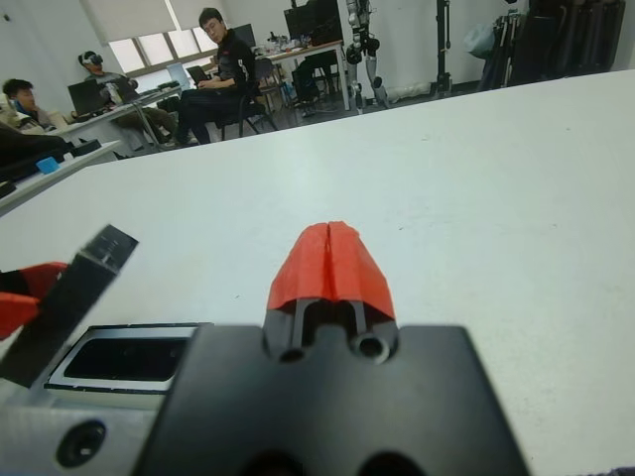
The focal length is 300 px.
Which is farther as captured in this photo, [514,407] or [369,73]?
[369,73]

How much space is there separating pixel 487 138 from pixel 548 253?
23.8 centimetres

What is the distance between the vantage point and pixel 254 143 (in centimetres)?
63.8

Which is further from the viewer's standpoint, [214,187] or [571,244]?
[214,187]

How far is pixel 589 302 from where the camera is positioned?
0.544 feet

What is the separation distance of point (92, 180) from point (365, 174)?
27.59 inches

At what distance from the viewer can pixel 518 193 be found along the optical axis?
267mm

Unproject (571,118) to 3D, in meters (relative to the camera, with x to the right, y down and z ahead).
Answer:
(0.312, -0.176, 0.371)

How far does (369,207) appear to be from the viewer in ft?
1.005

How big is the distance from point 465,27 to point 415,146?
10.349 feet

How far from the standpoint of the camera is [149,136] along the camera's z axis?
3028 mm

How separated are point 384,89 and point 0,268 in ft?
10.286

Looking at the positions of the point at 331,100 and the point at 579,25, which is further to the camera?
the point at 331,100

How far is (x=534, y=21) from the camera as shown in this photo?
5.545 feet

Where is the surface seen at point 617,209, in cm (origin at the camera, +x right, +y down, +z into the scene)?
(22.1, -3.6, 22.0)

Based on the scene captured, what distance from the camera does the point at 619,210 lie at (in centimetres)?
22.0

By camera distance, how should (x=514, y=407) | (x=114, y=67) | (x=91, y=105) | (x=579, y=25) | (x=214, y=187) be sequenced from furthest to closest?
(x=114, y=67)
(x=91, y=105)
(x=579, y=25)
(x=214, y=187)
(x=514, y=407)

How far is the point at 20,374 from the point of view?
0.181 m

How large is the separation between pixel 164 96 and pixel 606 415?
3829 mm

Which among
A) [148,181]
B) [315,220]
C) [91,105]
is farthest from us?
[91,105]

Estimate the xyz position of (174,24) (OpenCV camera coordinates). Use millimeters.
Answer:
(-1912, -2911, 3645)

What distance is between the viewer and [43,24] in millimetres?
2567

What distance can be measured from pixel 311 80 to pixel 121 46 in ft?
7.109
